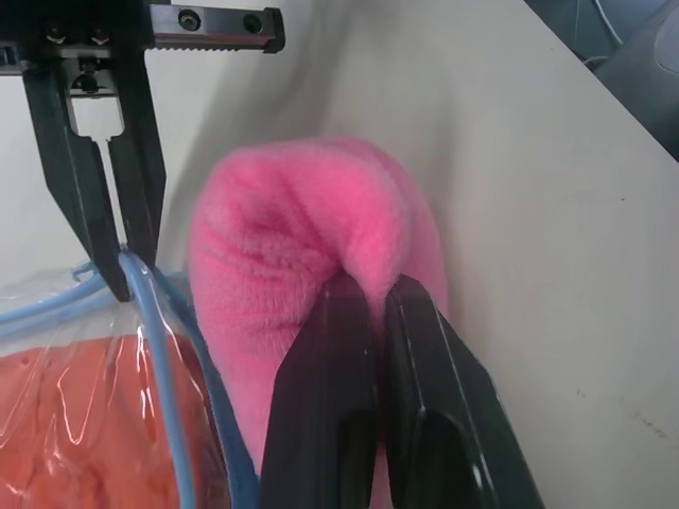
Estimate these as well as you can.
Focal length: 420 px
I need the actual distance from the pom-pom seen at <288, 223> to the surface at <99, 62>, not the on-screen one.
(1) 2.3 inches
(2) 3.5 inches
(2)
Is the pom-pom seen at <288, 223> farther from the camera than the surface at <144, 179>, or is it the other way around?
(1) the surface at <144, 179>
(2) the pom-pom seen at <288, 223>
(1)
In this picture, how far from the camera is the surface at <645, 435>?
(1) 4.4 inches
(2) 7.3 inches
(1)
